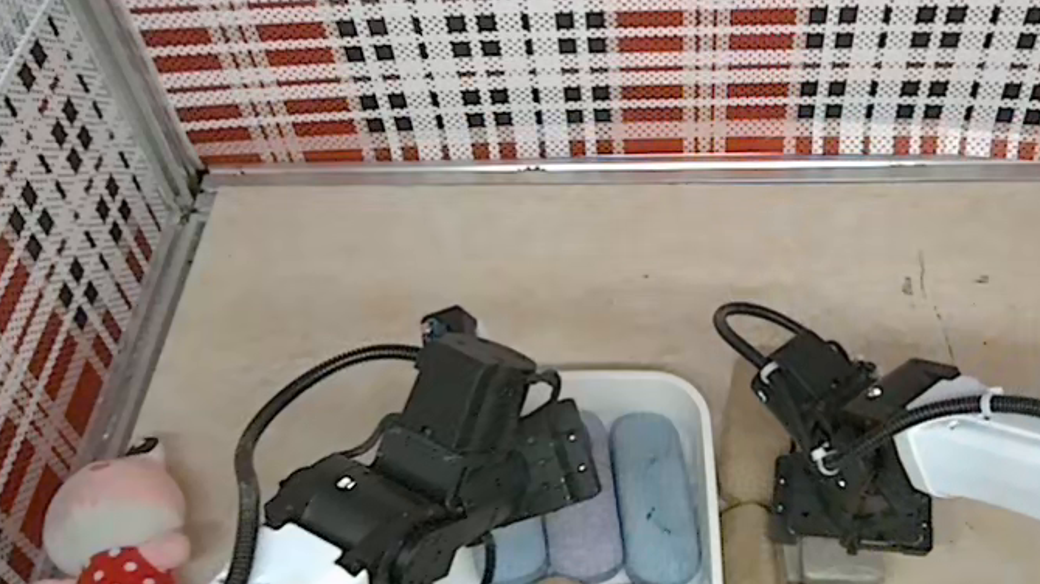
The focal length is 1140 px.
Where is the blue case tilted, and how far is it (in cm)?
(516, 550), 91.8 cm
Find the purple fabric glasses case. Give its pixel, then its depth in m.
(584, 542), 0.922 m
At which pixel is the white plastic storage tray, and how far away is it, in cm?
(699, 399), 96.5 cm
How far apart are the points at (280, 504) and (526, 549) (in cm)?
37.9
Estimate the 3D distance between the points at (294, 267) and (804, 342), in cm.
60.4
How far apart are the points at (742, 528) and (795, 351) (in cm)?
20.0
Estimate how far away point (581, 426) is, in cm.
75.9
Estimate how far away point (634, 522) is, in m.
0.934
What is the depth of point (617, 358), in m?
1.077
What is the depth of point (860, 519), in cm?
81.7
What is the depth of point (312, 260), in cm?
116.7
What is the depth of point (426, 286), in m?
1.156
